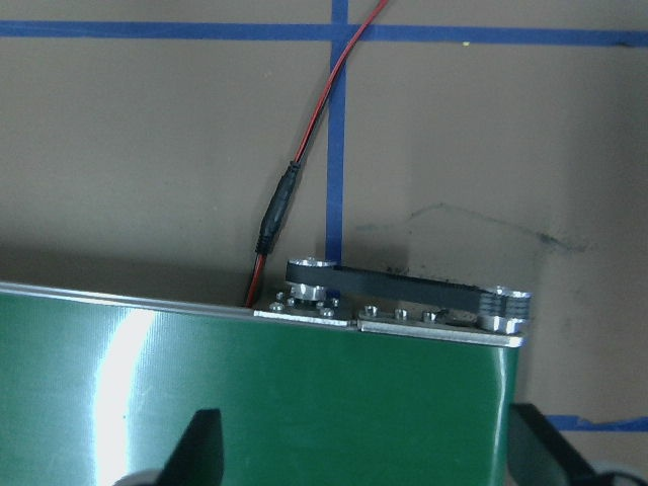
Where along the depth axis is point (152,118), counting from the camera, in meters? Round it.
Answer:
0.29m
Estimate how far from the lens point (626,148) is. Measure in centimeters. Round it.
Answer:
29cm
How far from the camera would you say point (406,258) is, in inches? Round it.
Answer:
11in
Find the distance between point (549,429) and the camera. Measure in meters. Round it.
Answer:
0.13m
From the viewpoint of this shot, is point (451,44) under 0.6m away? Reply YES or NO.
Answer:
YES
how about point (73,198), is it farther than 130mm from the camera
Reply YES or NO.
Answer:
YES
